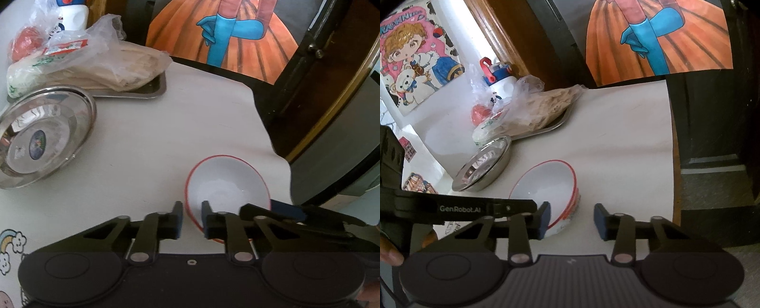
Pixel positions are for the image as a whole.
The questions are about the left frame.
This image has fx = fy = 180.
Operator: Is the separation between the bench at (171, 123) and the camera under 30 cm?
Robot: yes
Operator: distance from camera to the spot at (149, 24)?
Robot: about 47.2 cm
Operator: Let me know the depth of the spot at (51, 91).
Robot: about 17.7 cm
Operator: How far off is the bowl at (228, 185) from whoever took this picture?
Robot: about 18.4 cm
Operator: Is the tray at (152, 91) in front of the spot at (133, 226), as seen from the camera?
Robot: no
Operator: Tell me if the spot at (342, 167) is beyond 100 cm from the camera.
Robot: no
